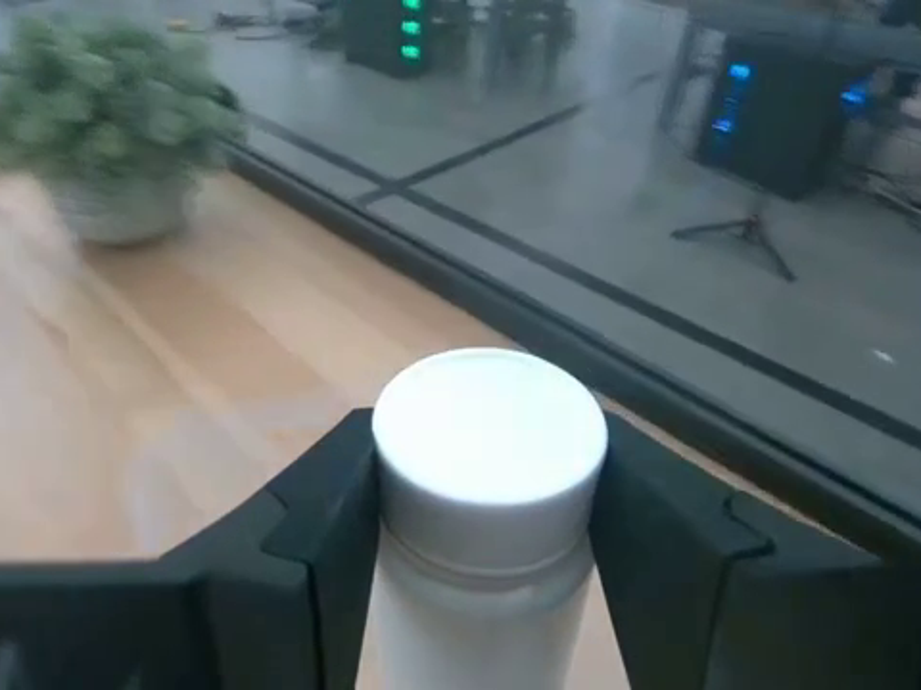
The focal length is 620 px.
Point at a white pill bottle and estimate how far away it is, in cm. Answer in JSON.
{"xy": [490, 428], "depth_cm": 9.4}
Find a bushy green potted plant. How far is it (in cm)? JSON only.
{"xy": [106, 115], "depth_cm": 35.3}
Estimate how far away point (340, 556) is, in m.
0.072
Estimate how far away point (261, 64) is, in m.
3.621
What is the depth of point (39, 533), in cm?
26.1
